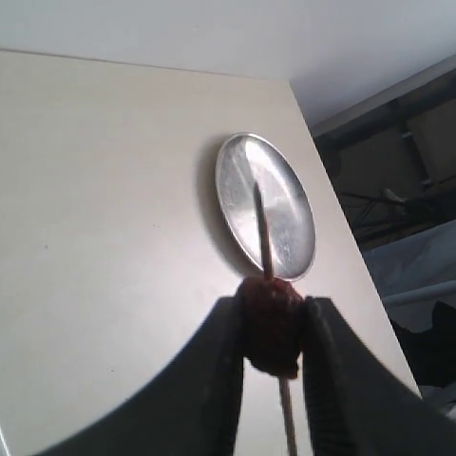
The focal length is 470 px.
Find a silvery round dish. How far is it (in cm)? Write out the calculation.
Location: (248, 159)
Endpoints: (230, 138), (300, 277)
Apparent size = √((300 − 230)² + (277 − 138)²) = 156 px
Actual size ≈ 19.9 cm
Depth = focal length × actual size / apparent size = 470 × 19.9 / 156 = 60.0 cm
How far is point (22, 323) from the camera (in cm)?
31.9
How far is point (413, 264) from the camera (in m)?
2.213
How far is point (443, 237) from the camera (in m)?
2.164
